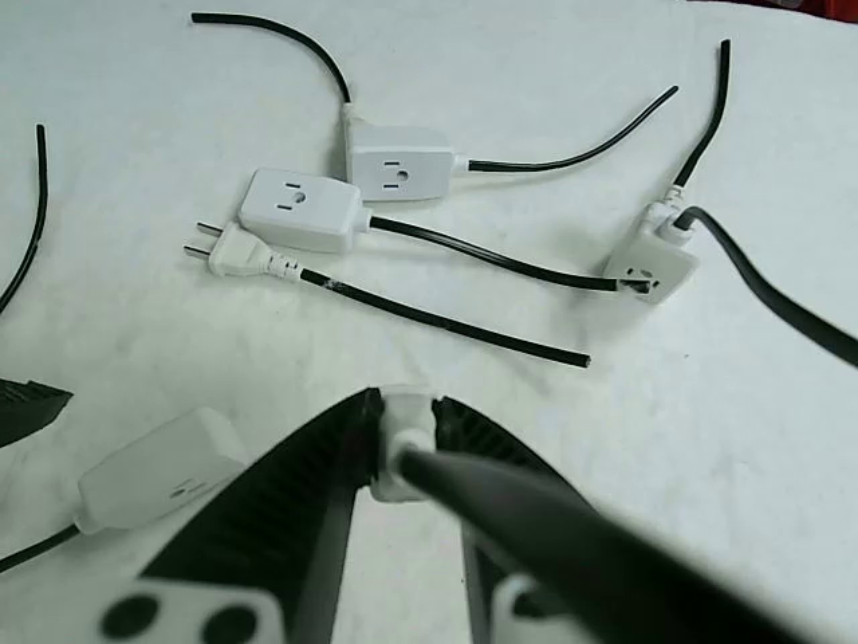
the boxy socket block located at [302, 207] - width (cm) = 3
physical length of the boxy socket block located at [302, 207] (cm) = 5
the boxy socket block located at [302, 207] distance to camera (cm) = 27
